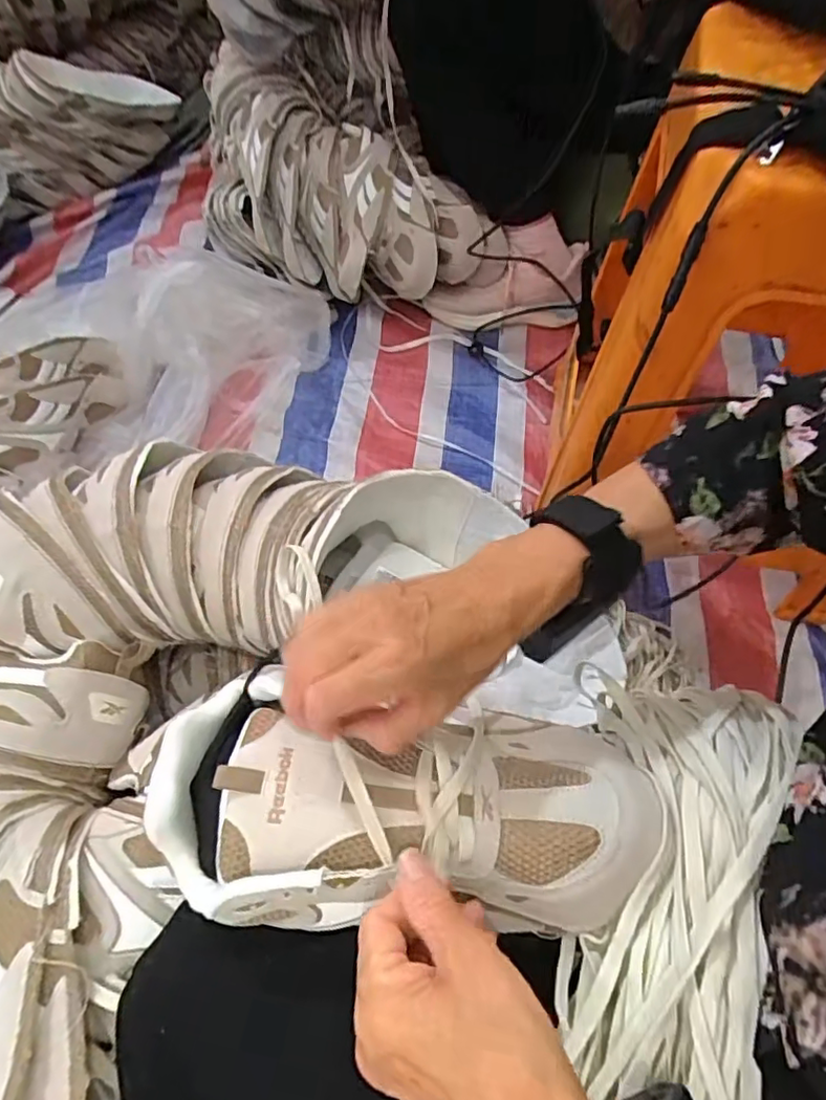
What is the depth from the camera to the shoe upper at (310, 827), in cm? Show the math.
Edges: (149, 775), (643, 875)
True size across the line of sight ≈ 27.0 cm
Size in the image = √((643 − 149)² + (875 − 775)²) = 504 px
Focal length ≈ 620 px
Distance from the camera = focal length × true size ÷ size in the image = 620 × 27.0 ÷ 504 = 33.2 cm
